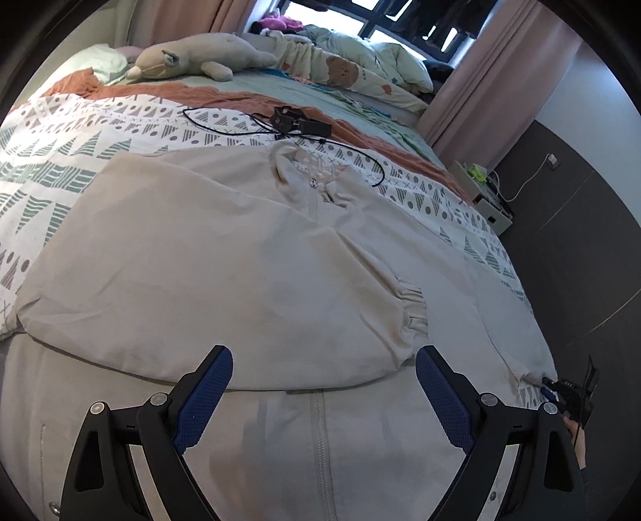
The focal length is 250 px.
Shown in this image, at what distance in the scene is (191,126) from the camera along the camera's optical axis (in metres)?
0.369

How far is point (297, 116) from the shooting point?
543mm

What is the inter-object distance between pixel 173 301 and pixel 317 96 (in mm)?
1028

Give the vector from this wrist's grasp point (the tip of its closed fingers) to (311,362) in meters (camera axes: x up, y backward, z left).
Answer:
(-0.041, -0.083, 0.009)

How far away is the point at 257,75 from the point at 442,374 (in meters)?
1.245

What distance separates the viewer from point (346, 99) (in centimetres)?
91.8

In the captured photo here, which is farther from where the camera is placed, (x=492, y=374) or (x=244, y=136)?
(x=244, y=136)

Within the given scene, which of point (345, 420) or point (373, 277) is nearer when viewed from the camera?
point (345, 420)

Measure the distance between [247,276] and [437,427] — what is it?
0.265 m

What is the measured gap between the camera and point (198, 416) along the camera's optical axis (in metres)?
0.072

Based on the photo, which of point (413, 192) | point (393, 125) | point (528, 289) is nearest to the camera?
point (413, 192)

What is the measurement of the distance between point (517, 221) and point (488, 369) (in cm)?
153.8

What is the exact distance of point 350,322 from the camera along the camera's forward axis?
0.822 feet

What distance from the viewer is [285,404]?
182 millimetres

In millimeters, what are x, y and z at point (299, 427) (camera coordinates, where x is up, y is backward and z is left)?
(-122, -174, 18)

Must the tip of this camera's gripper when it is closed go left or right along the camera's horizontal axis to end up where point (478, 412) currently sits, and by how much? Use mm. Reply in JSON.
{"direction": "right", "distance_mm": 52}

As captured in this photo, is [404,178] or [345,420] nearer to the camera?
[345,420]

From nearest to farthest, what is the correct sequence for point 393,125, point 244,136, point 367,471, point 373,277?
point 367,471 < point 373,277 < point 244,136 < point 393,125

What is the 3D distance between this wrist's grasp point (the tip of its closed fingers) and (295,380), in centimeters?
8.7

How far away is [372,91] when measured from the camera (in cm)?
111.8

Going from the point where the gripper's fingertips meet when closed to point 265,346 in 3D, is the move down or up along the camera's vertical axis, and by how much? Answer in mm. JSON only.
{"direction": "down", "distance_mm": 25}

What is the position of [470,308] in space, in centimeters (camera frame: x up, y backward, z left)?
(-5.3, -37.7, -26.1)

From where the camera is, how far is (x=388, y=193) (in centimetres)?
48.8

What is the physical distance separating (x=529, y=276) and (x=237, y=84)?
184.0 centimetres

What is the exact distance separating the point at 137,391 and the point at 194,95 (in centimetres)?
71.1

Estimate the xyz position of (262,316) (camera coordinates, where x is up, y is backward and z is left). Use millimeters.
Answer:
(-36, -223, 55)

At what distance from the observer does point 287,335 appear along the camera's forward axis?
0.222 metres
